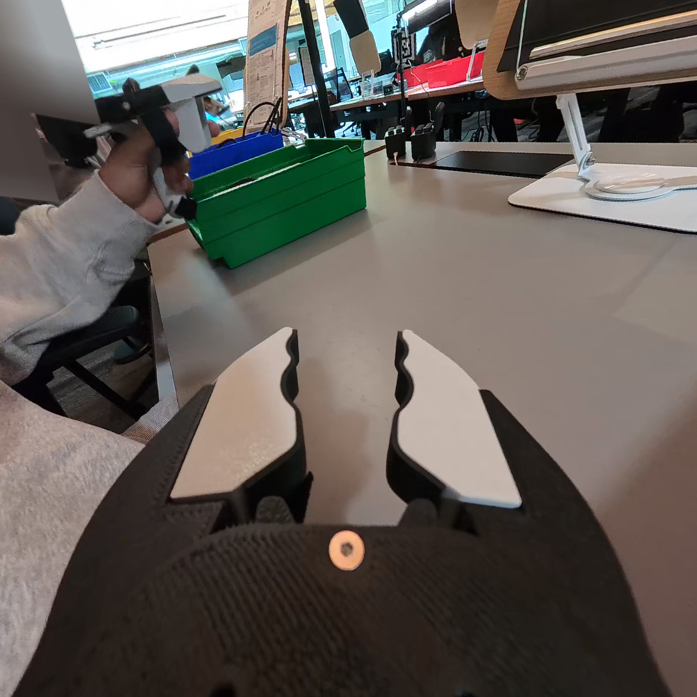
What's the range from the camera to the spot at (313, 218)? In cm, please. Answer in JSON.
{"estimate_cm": 48.2}
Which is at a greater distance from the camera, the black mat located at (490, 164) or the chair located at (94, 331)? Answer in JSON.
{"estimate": "black mat"}
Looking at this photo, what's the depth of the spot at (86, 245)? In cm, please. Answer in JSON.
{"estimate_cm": 32.5}
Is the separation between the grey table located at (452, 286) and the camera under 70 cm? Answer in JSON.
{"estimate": true}
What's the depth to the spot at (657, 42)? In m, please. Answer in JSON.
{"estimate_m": 0.237}
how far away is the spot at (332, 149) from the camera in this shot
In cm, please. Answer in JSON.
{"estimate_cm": 53.3}
